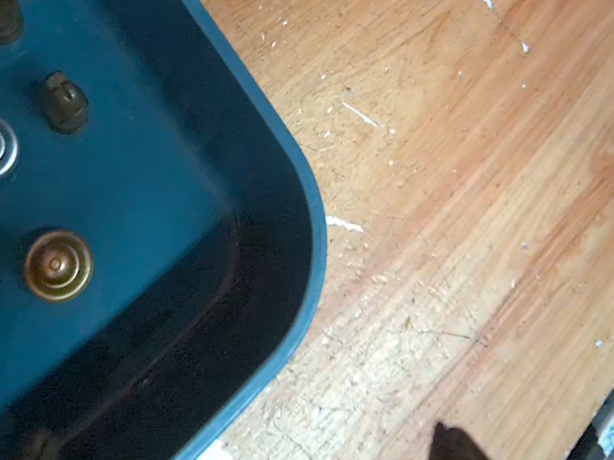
**Question:** Can you tell how far the spot at pixel (5, 308) is from the camera?
**Answer:** Maybe 21.0 cm.

**Question:** I want to know how far the spot at pixel (5, 308) is from the spot at pixel (411, 266).
**Answer:** Around 17.9 cm.

**Question:** Give me the range from the camera to the spot at pixel (66, 325).
**Answer:** Maybe 21.8 cm.

